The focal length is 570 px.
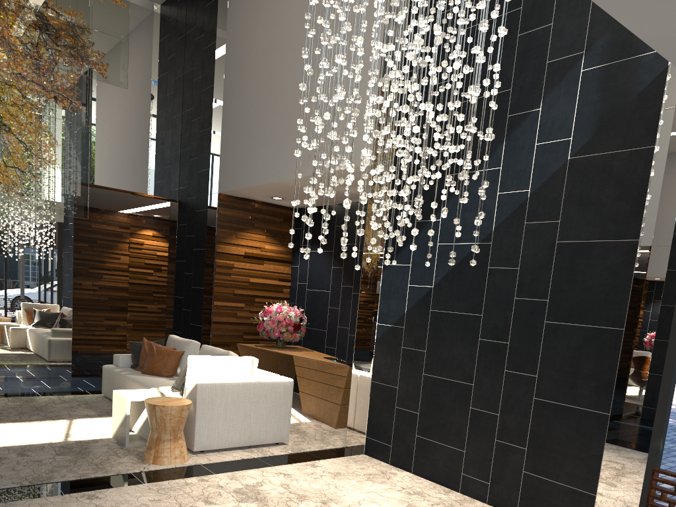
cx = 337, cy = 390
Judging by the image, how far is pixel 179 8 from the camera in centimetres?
844

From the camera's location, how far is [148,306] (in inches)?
468

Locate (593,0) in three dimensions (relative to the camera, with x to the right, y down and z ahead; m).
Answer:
(1.05, -1.59, 2.33)

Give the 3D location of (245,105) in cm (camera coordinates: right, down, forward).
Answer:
(-117, -362, 724)

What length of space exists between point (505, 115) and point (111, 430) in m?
4.53

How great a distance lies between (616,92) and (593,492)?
2598 millimetres

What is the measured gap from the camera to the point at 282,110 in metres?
6.60

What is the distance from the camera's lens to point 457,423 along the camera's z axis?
15.5 ft

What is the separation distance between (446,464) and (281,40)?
17.1 ft

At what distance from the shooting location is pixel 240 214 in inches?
321

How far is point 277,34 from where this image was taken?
6629 millimetres

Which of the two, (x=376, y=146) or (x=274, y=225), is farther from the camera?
(x=274, y=225)

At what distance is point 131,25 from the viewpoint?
26.5ft

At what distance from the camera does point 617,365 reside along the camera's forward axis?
3.69m

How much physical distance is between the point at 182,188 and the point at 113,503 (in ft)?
20.8

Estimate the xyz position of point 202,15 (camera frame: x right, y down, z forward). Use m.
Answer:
(-1.93, -5.33, 8.10)

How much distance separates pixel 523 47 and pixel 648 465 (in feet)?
10.1

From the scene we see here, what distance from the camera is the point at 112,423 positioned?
5425mm

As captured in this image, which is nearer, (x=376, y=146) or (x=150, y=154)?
(x=376, y=146)

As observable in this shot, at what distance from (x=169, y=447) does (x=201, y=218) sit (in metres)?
4.70

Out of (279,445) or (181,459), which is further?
(279,445)

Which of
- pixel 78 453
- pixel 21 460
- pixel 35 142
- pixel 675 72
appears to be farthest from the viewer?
pixel 35 142

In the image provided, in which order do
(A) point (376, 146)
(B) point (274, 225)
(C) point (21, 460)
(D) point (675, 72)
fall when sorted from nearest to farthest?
(D) point (675, 72) → (C) point (21, 460) → (A) point (376, 146) → (B) point (274, 225)
